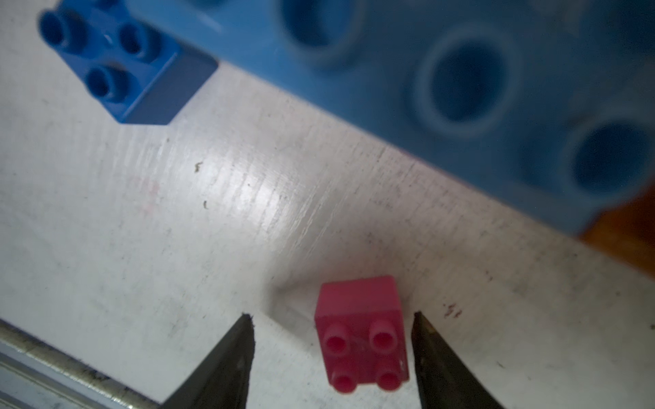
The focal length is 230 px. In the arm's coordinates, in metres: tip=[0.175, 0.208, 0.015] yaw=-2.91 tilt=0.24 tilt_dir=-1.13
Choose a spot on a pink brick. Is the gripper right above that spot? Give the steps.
Pink brick: pixel (361, 332)
Spot straight below the gripper: (334, 330)
Offset right in the picture ~ 0.010 m
Offset up in the picture ~ 0.009 m
Picture right, in the arm's axes = (cos(yaw), sin(yaw)) = (cos(-2.91), sin(-2.91)) = (-0.973, -0.230)
Picture up, in the arm's axes = (-sin(yaw), cos(yaw)) = (0.230, -0.973)
Move = offset right * picture right + offset up * picture up = 0.010 * (-0.973, -0.230) + 0.009 * (0.230, -0.973) = (-0.008, -0.011) m
New position = tip + move = (0.175, 0.208) + (-0.008, -0.011) = (0.167, 0.197) m
Distance to move = sqrt((-0.008)**2 + (-0.011)**2) = 0.014 m
Lined up (within 0.02 m)? 0.014 < 0.02, so yes
